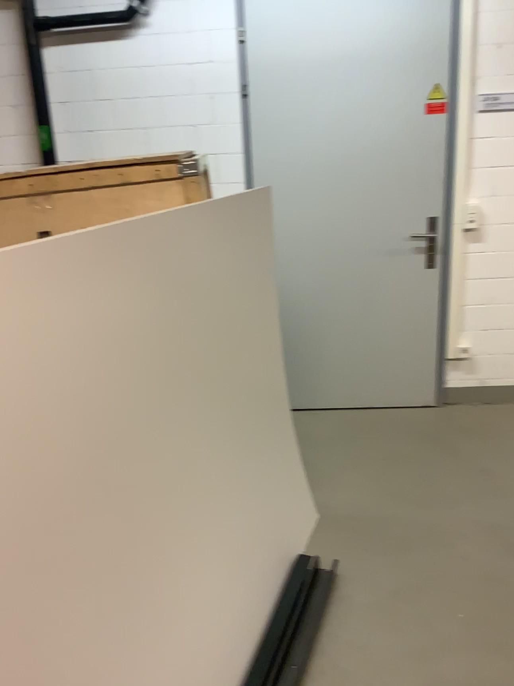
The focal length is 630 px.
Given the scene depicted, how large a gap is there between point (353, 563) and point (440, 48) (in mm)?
2481

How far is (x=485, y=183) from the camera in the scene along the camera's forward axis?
334 centimetres

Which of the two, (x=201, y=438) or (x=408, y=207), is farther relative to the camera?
(x=408, y=207)

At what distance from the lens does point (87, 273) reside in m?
1.41

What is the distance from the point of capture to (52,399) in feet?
4.27

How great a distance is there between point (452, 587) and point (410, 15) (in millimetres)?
2627

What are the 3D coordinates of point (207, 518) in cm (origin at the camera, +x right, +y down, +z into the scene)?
(-15, 52, 189)

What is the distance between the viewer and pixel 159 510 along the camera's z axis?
5.44ft

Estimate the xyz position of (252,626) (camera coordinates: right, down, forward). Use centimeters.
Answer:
(-1, 89, 200)

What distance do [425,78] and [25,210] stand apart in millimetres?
2229

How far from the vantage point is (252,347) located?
7.41 feet

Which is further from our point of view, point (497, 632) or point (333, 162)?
point (333, 162)

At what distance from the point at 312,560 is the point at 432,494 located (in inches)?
28.5

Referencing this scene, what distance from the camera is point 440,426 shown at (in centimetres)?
348

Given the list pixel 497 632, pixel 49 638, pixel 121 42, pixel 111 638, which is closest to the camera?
pixel 49 638

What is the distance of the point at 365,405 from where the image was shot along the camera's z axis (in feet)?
12.2

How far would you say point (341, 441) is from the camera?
337cm

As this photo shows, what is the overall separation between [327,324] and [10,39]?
2246 mm

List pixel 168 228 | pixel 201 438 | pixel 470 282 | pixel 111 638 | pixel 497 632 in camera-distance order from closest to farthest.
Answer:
pixel 111 638 → pixel 168 228 → pixel 201 438 → pixel 497 632 → pixel 470 282

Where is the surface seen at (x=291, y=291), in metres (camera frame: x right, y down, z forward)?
(0.19, -0.29, 3.57)

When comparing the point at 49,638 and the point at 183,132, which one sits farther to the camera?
the point at 183,132

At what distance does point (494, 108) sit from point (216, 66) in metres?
1.44

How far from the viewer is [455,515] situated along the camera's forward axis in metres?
2.65
